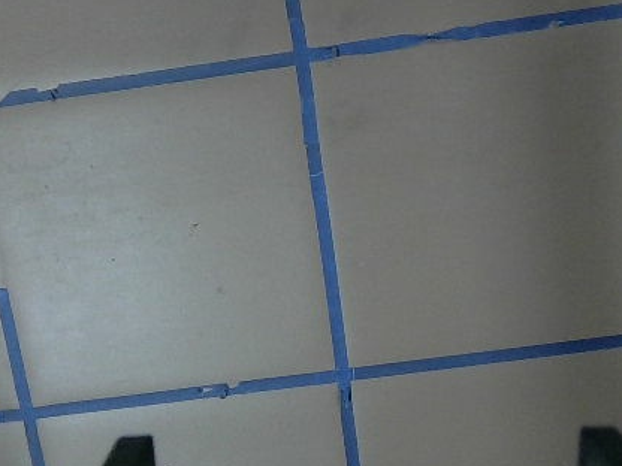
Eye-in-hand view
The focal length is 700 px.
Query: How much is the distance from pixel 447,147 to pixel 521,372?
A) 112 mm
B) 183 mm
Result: B) 183 mm
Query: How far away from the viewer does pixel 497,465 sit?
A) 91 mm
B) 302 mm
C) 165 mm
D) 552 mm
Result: D) 552 mm
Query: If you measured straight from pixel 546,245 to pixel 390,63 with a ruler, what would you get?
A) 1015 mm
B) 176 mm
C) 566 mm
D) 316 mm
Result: B) 176 mm
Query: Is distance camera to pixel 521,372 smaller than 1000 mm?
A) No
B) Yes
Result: B) Yes
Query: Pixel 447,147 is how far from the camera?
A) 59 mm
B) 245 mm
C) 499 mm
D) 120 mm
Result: C) 499 mm
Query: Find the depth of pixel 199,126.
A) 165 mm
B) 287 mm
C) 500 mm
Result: C) 500 mm
